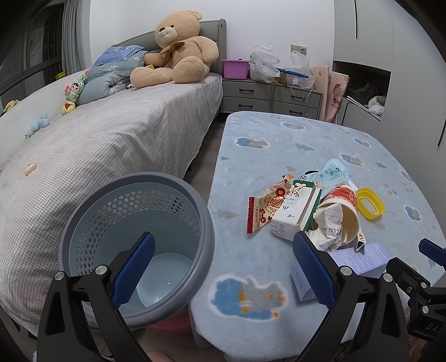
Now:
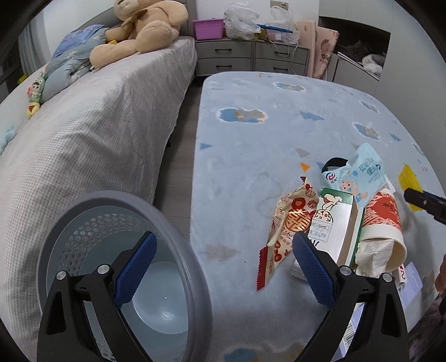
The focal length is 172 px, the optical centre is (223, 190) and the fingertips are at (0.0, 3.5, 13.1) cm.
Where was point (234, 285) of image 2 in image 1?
[232, 233]
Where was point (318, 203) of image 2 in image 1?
[290, 188]
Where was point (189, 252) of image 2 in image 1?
[207, 211]
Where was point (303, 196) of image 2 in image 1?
[283, 187]
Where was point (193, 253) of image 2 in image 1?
[209, 212]
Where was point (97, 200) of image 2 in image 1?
[140, 177]
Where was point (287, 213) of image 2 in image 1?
[272, 198]
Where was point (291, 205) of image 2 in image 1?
[275, 192]
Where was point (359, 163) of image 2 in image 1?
[324, 169]
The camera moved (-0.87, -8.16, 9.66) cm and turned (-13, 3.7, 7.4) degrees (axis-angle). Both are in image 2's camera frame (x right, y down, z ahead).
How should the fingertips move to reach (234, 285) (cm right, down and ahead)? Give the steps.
Match in image 1: (232, 233)
Lens distortion: too large to triangulate
Depth by eye ≈ 13.9 cm
Right of the camera ≈ 0.9 cm
Down from the camera ≈ 8.7 cm
From the fingertips = (right, down, depth) - fingertips = (0.9, 8.7, 13.9) - (0.0, 3.5, 13.1) = (0.9, 5.2, 0.8) cm
Between the fingers? no
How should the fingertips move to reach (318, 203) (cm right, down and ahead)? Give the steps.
Match in image 1: (290, 188)
Lens distortion: significant, but it mostly cancels in the depth
Corrected for the turn = (290, 188) rotated by (13, -3.7, -7.4) degrees = (276, 141)
Parallax in y = 141 - 203 = -62 px
Pixels from centre = 141 - 190 = -49 px
Depth = (focal length * move down - pixels from centre * move ahead) / parallax = (172 * (-8.16) - (-49) * 9.66) / (-62) = (-1403.52 - (-473.34)) / (-62) = -930.18 / (-62) = 15.0 cm
Right of the camera ≈ 9.3 cm
Down from the camera ≈ 1.3 cm
From the fingertips = (right, down, depth) - fingertips = (9.3, 1.3, 15.0) - (0.0, 3.5, 13.1) = (9.3, -2.2, 1.9) cm
Between the fingers? no
